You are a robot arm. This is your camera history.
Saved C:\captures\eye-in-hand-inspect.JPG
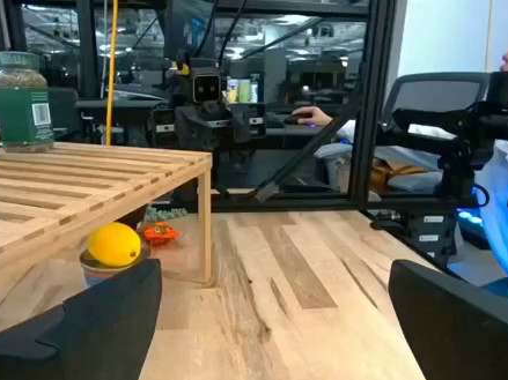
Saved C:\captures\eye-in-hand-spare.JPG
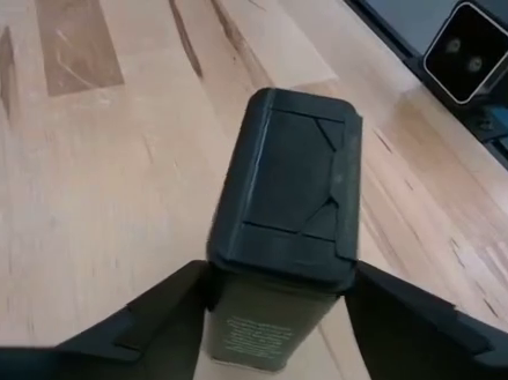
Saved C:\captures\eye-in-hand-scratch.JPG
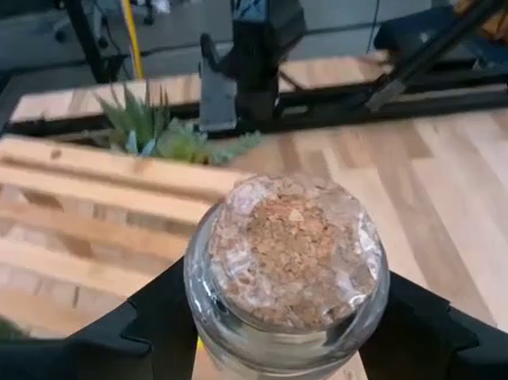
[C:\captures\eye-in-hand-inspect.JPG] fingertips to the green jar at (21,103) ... left 24.3cm; up 2.9cm; forward 32.7cm
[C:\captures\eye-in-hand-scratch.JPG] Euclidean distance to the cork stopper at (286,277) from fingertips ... 4.3cm
